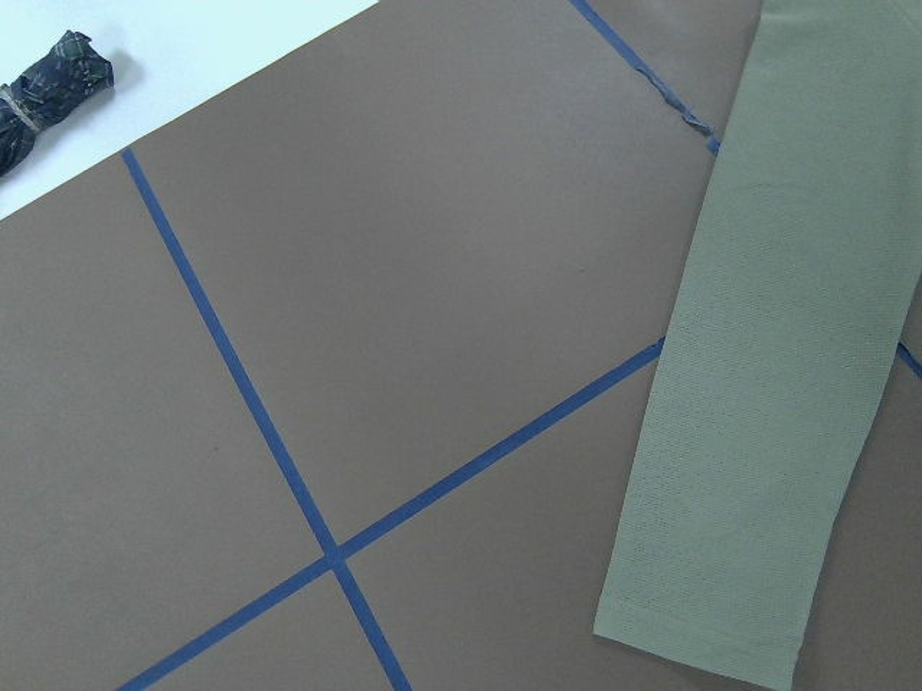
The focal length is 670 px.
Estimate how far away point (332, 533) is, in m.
0.46
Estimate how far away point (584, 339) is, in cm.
48.0
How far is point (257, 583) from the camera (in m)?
0.45
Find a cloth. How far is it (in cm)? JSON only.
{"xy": [801, 277], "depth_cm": 47.5}
